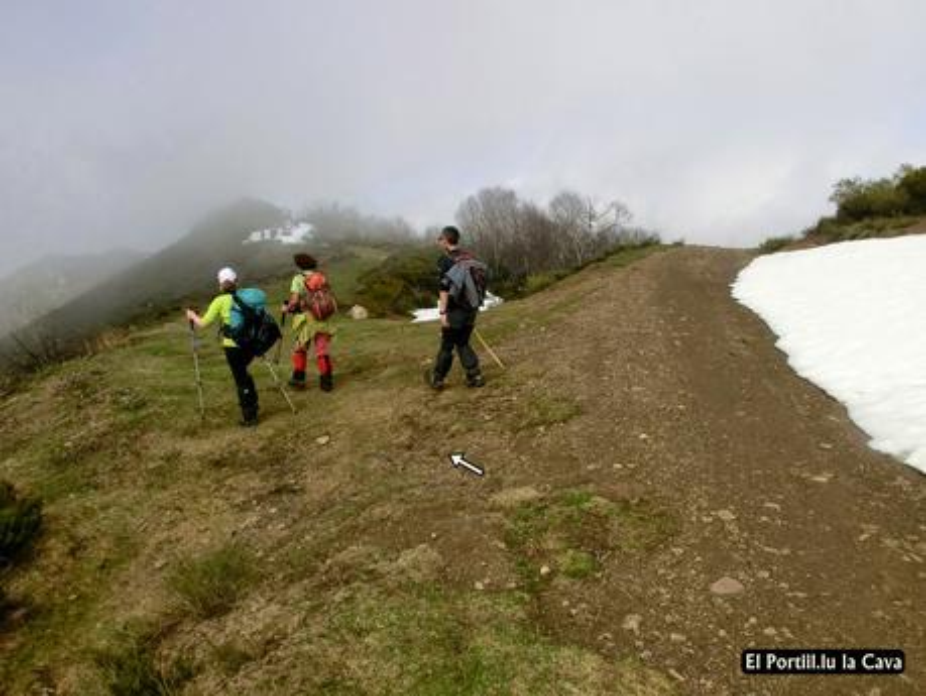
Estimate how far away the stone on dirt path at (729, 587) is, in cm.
582.4
